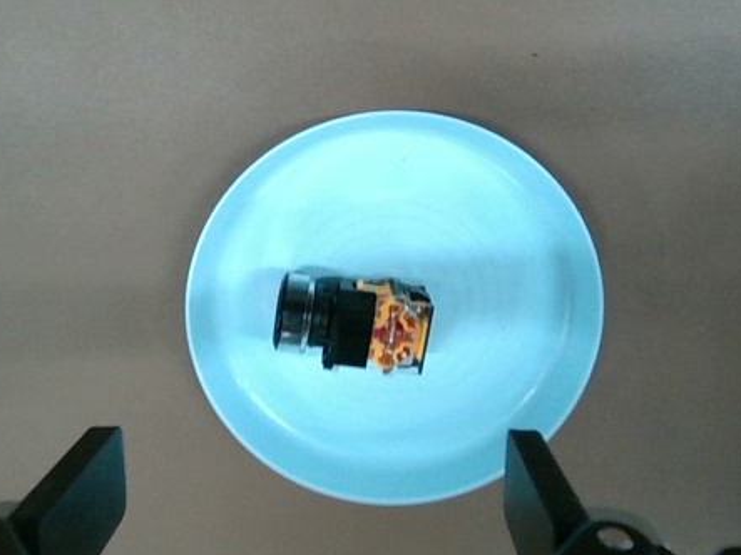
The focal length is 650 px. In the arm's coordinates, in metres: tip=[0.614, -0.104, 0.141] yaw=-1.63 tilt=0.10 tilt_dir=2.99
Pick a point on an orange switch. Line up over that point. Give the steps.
Orange switch: pixel (360, 325)
Spot straight below the gripper: (333, 316)
Error right in the picture ≈ 0.011 m
Error up in the picture ≈ -0.003 m
Picture right, in the arm's axes = (cos(yaw), sin(yaw)) = (cos(-1.63), sin(-1.63)) = (-0.059, -0.998)
Picture up, in the arm's axes = (-sin(yaw), cos(yaw)) = (0.998, -0.059)
Move = error right × picture right + error up × picture up = 0.011 × (-0.059, -0.998) + (-0.003) × (0.998, -0.059) = (-0.004, -0.011) m
Goal = tip + move = (0.614, -0.104) + (-0.004, -0.011) = (0.610, -0.115) m
Distance to move = √((-0.004)² + (-0.011)²) = 0.012 m
Lined up to begin with (within 0.02 m)? 0.012 < 0.02, so yes
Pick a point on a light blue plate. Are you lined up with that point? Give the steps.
Light blue plate: pixel (519, 244)
Spot straight below the gripper: (333, 316)
Error right in the picture ≈ 0.084 m
Error up in the picture ≈ 0.025 m
Picture right, in the arm's axes = (cos(yaw), sin(yaw)) = (cos(-1.63), sin(-1.63)) = (-0.059, -0.998)
Picture up, in the arm's axes = (-sin(yaw), cos(yaw)) = (0.998, -0.059)
Move = error right × picture right + error up × picture up = 0.084 × (-0.059, -0.998) + 0.025 × (0.998, -0.059) = (0.020, -0.085) m
Goal = tip + move = (0.614, -0.104) + (0.020, -0.085) = (0.634, -0.189) m
Distance to move = √(0.020² + (-0.085)²) = 0.087 m
Lined up (within 0.02 m)? 0.087 ≥ 0.02, so no
